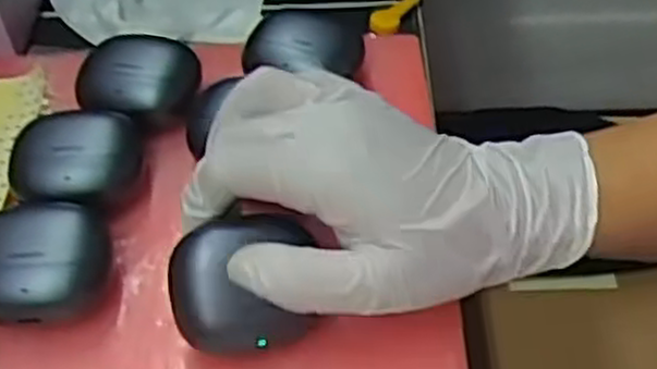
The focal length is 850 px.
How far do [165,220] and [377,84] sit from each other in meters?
0.13

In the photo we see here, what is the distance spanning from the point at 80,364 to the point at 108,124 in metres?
0.10

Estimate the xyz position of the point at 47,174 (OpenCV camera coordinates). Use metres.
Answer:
(-0.117, -0.004, 0.352)

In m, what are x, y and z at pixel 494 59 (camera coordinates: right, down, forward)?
(0.215, -0.163, 1.094)

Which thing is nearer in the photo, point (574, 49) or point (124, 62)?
point (124, 62)

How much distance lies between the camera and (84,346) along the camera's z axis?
0.33m

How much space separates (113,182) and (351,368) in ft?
0.42

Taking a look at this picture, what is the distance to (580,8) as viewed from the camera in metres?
1.02

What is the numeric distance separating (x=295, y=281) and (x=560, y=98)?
0.93 meters

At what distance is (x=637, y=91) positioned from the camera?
1138mm

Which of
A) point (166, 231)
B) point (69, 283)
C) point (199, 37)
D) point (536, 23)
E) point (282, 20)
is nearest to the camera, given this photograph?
point (69, 283)

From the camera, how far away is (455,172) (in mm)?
311

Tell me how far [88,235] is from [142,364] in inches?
2.19

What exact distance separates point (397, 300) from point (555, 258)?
6.6 centimetres

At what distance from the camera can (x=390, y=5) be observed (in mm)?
467

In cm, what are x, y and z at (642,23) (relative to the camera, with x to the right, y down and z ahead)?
(38.8, -19.9, 104.3)

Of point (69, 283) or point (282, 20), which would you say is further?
point (282, 20)

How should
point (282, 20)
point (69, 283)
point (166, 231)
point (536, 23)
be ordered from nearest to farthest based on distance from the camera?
point (69, 283) < point (166, 231) < point (282, 20) < point (536, 23)

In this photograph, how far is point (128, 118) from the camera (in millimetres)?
380

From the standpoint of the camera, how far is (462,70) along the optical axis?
1106 millimetres

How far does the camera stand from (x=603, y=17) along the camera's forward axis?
103.5 cm

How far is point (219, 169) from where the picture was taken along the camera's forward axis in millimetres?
305

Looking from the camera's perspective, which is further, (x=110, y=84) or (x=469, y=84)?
(x=469, y=84)
